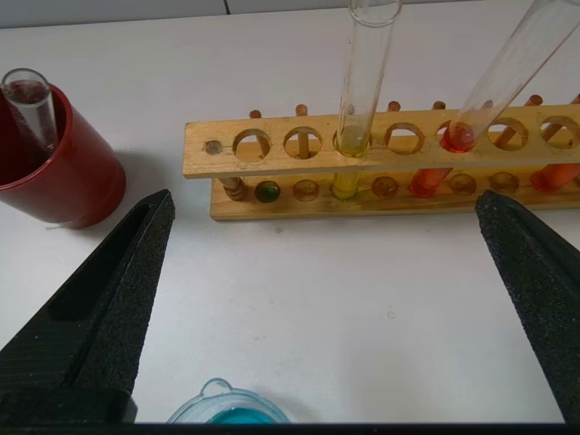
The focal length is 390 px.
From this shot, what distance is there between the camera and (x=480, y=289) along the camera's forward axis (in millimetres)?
281

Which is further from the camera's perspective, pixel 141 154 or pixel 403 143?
pixel 141 154

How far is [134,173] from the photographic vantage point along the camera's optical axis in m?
0.337

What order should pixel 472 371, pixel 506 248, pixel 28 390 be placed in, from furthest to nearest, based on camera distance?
1. pixel 472 371
2. pixel 506 248
3. pixel 28 390

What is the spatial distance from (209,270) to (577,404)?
254 mm

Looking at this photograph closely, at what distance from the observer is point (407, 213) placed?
30.3cm

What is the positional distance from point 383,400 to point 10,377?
0.795 feet

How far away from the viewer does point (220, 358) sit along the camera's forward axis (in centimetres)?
27.7

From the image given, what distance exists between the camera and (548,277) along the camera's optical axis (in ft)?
0.284

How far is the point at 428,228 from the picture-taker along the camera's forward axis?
30.0cm

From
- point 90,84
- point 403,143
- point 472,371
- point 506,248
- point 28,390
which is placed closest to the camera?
point 28,390

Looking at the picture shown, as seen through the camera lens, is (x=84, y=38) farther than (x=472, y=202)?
Yes

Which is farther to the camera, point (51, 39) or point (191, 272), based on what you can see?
point (51, 39)

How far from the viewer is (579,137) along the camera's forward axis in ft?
0.732

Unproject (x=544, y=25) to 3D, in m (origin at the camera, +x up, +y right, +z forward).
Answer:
(0.073, 0.097, 0.146)

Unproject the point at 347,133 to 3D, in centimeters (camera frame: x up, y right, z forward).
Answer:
(4.4, 3.0, 20.4)

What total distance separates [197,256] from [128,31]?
0.256 metres

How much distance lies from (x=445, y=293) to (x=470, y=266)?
0.028 m

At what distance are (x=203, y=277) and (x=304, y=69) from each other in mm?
211

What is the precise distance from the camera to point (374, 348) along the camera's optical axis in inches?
10.70

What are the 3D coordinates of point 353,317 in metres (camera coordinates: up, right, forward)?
(-0.072, 0.046, 0.280)

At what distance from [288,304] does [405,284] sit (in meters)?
0.087

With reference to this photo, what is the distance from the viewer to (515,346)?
265 millimetres
